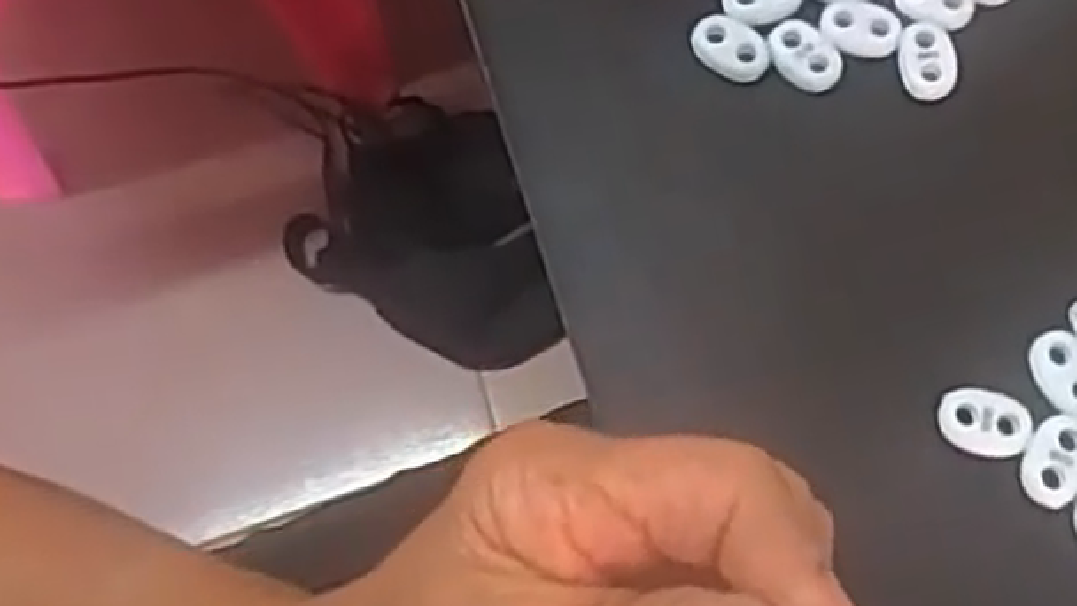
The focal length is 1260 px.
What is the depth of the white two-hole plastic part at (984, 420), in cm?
30.4
